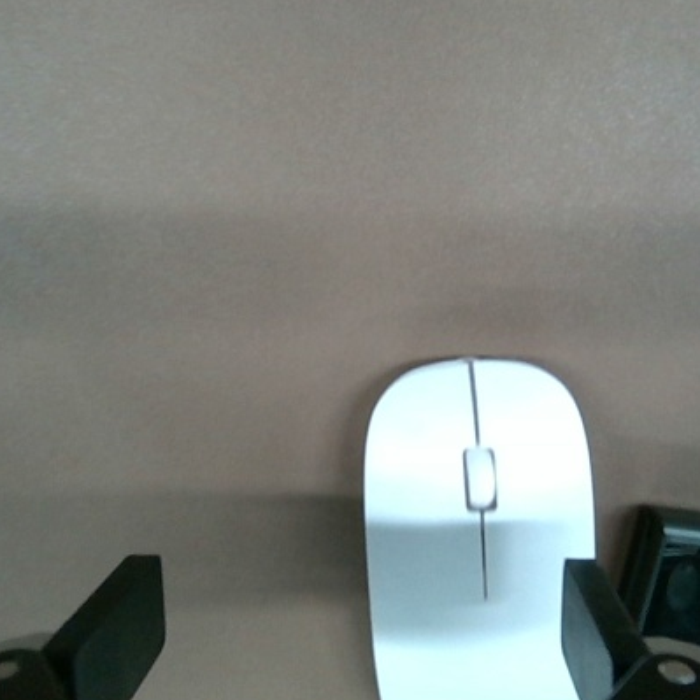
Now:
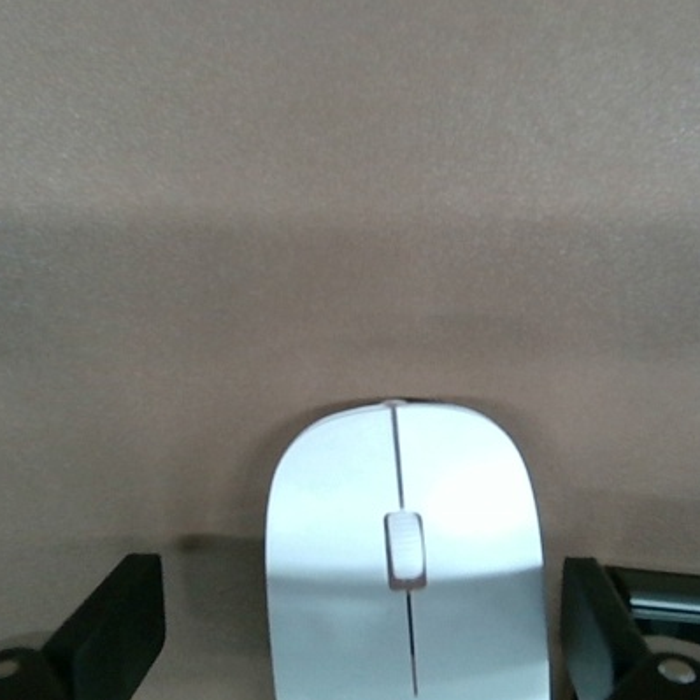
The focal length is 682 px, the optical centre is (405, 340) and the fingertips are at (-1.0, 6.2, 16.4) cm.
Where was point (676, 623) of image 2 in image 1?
out of view
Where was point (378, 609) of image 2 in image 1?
[456, 529]
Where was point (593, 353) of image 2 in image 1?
[637, 321]
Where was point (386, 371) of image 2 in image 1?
[462, 333]
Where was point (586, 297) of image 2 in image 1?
[632, 274]
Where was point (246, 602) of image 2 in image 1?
[339, 529]
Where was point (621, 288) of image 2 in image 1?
[662, 267]
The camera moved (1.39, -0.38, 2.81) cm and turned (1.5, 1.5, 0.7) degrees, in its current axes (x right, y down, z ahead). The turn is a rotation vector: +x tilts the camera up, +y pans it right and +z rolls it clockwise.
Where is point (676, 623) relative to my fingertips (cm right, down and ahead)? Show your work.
Same point in image 1: out of view, so can't triangulate
Depth by eye ≈ 14.9 cm
Right of the camera = (x - centre x) · depth / focal length = (676 - 405) · 14.9 / 682 = 5.9 cm
Down from the camera = (y - centre y) · depth / focal length = (623 - 340) · 14.9 / 682 = 6.2 cm
From the fingertips = (right, down, depth) - fingertips = (5.9, 6.2, 14.9) - (-1.0, 6.2, 16.4) = (6.9, 0.0, -1.5) cm
If I closed now, would that point be between the fingertips? no
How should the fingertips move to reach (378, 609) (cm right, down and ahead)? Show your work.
Same point in image 1: (456, 529)
Lens distortion: small
With the camera's turn undone = (456, 529) rotated by (-1.5, -1.5, -0.7) degrees = (441, 548)
Shift in x = 441 - 378 = 63 px
Pixels from centre = 441 - 405 = 36 px
Depth = (focal length · move right - pixels from centre · move ahead) / shift = (682 · 1.39 - 36 · 2.81) / 63 = (947.98 - 101.16) / 63 = 846.82 / 63 = 13.4 cm
Right of the camera = (x - centre x) · depth / focal length = (378 - 405) · 13.4 / 682 = -0.5 cm
Down from the camera = (y - centre y) · depth / focal length = (609 - 340) · 13.4 / 682 = 5.3 cm
From the fingertips = (right, down, depth) - fingertips = (-0.5, 5.3, 13.4) - (-1.0, 6.2, 16.4) = (0.5, -0.9, -3.0) cm
If I closed now, would that point be between the fingertips? maybe
